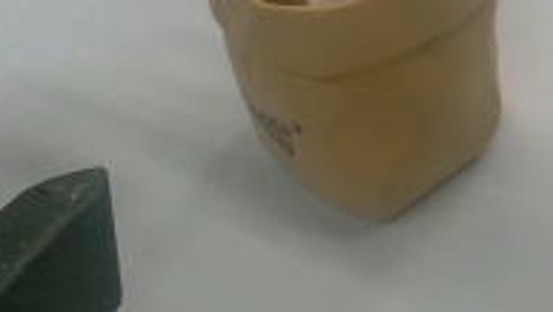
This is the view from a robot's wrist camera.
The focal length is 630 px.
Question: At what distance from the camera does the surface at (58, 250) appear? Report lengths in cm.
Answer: 8.0 cm

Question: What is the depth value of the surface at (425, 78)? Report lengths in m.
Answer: 0.150 m

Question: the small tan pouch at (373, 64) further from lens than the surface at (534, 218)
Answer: no

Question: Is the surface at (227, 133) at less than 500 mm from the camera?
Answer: yes

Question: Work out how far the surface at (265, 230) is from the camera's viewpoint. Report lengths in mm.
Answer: 196 mm

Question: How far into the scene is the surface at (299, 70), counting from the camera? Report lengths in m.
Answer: 0.146 m

